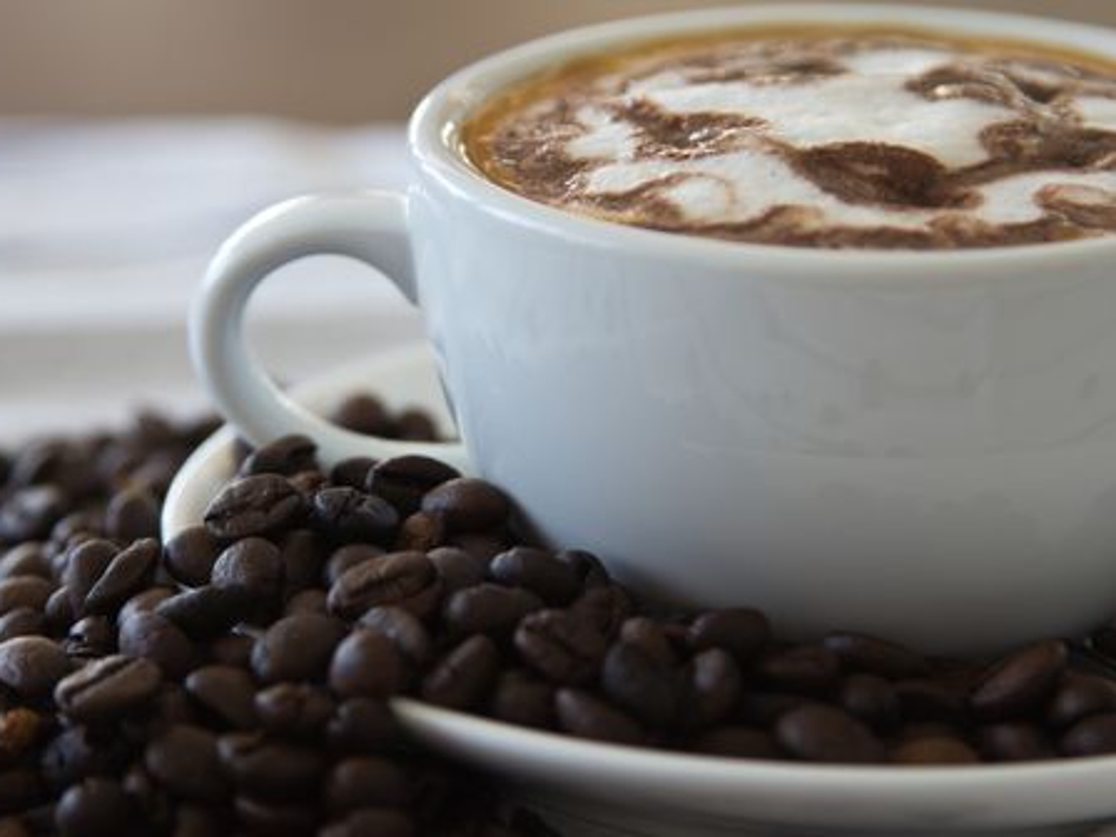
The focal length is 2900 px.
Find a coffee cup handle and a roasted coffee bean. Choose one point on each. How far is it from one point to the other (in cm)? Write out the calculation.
Coffee cup handle: at (237, 285), depth ≈ 33.9 cm
Roasted coffee bean: at (387, 586), depth ≈ 29.6 cm
Offset in the image plane ≈ 3.8 cm
Depth offset = 33.9 - 29.6 = 4.3 cm
Straight-line distance = √(offset in the image plane² + depth offset²) = √(3.8² + 4.3²) = 5.7 cm
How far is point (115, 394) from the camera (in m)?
0.445
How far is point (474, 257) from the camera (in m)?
0.304
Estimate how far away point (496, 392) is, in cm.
31.1
